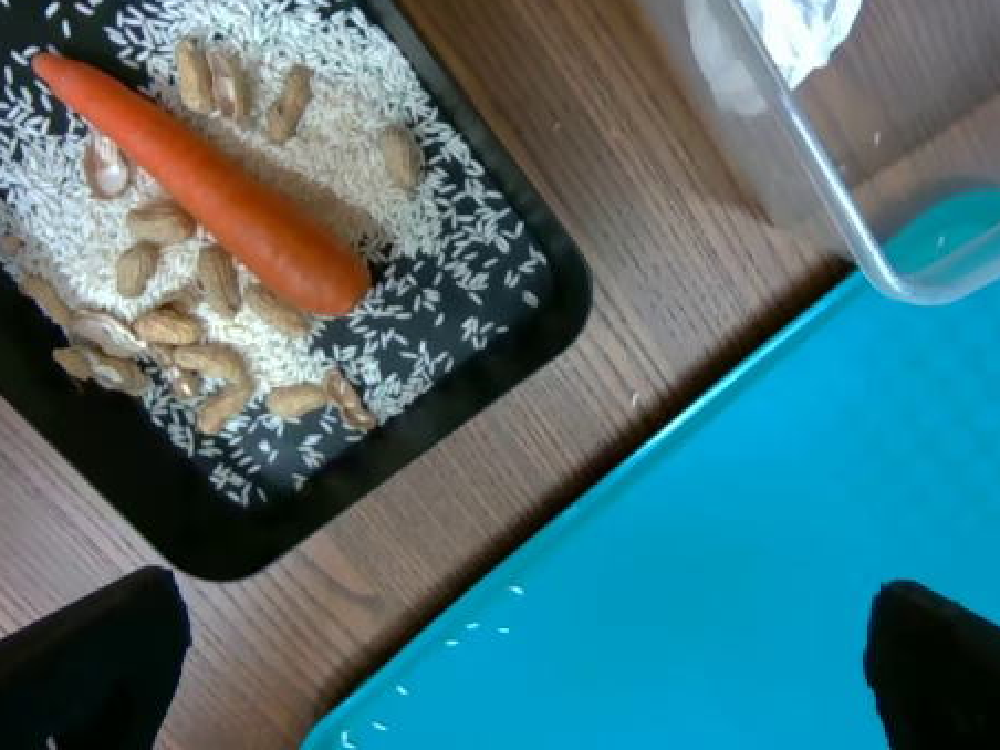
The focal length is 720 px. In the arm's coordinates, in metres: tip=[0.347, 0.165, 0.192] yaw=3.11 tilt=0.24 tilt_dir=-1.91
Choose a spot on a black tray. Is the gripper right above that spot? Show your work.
Black tray: pixel (220, 538)
Spot straight below the gripper: (489, 327)
Offset right in the image ≈ -0.107 m
Offset up in the image ≈ -0.083 m
Image right, in the arm's axes = (cos(yaw), sin(yaw)) = (cos(3.11), sin(3.11)) = (-1.000, 0.032)
Image up, in the arm's axes = (-sin(yaw), cos(yaw)) = (-0.032, -1.000)
Move = offset right * image right + offset up * image up = -0.107 * (-1.000, 0.032) + (-0.083) * (-0.032, -1.000) = (0.110, 0.080) m
New position = tip + move = (0.347, 0.165) + (0.110, 0.080) = (0.457, 0.245) m
Length of the move = sqrt(0.110^2 + 0.080^2) = 0.136 m
Lined up (within 0.02 m)? 0.136 >= 0.02, so no
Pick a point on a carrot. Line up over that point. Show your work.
Carrot: pixel (264, 226)
Spot straight below the gripper: (489, 327)
Offset right in the image ≈ -0.077 m
Offset up in the image ≈ 0.041 m
Image right, in the arm's axes = (cos(yaw), sin(yaw)) = (cos(3.11), sin(3.11)) = (-1.000, 0.032)
Image up, in the arm's axes = (-sin(yaw), cos(yaw)) = (-0.032, -1.000)
Move = offset right * image right + offset up * image up = -0.077 * (-1.000, 0.032) + 0.041 * (-0.032, -1.000) = (0.076, -0.043) m
New position = tip + move = (0.347, 0.165) + (0.076, -0.043) = (0.423, 0.122) m
Length of the move = sqrt(0.076^2 + (-0.043)^2) = 0.087 m
Lined up already (within 0.02 m)? 0.087 >= 0.02, so no
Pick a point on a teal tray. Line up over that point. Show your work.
Teal tray: pixel (965, 448)
Spot straight below the gripper: (489, 327)
Offset right in the image ≈ 0.207 m
Offset up in the image ≈ -0.053 m
Image right, in the arm's axes = (cos(yaw), sin(yaw)) = (cos(3.11), sin(3.11)) = (-1.000, 0.032)
Image up, in the arm's axes = (-sin(yaw), cos(yaw)) = (-0.032, -1.000)
Move = offset right * image right + offset up * image up = 0.207 * (-1.000, 0.032) + (-0.053) * (-0.032, -1.000) = (-0.205, 0.060) m
New position = tip + move = (0.347, 0.165) + (-0.205, 0.060) = (0.142, 0.225) m
Length of the move = sqrt((-0.205)^2 + 0.060^2) = 0.214 m
Lined up already (within 0.02 m)? 0.214 >= 0.02, so no
